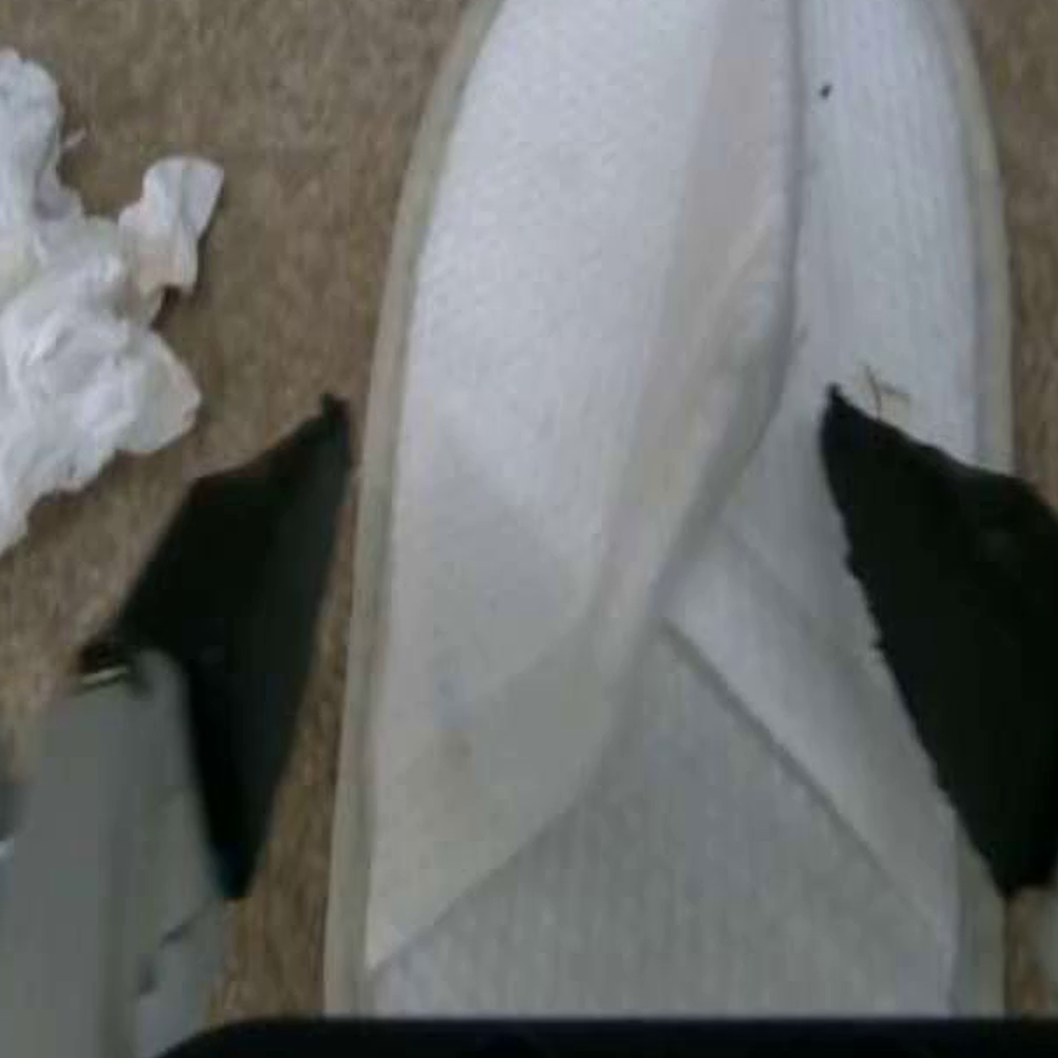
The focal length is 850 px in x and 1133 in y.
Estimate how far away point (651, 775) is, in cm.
12.0
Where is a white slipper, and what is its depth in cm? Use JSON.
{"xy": [637, 789], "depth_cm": 11.9}
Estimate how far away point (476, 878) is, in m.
0.118
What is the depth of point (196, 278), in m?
0.184
